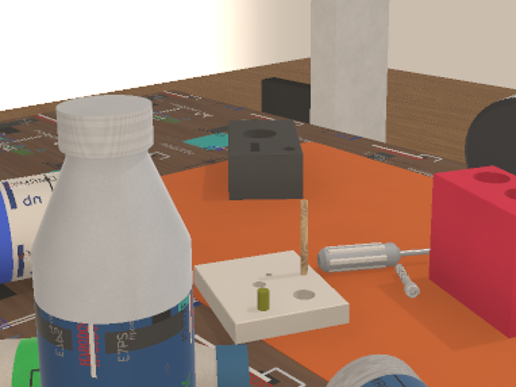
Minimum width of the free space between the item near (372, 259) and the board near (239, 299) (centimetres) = 1.1 cm
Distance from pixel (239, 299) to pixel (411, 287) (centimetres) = 9.9 cm
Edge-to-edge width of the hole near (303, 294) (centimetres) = 1.2 cm
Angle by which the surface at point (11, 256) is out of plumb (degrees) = 9°
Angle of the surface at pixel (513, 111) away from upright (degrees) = 2°
